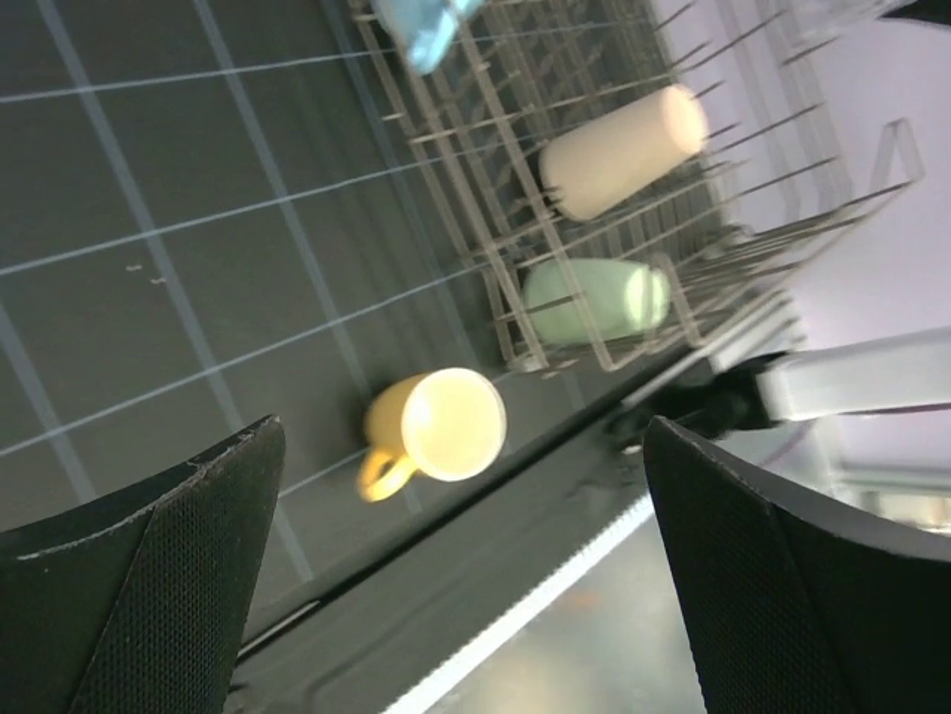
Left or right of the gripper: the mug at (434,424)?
left

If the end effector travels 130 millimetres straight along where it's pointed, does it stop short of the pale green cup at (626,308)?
yes

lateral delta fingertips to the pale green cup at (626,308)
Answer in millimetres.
right by 123 millimetres

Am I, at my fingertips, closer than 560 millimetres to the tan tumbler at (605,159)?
yes

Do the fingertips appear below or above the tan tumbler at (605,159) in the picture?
below

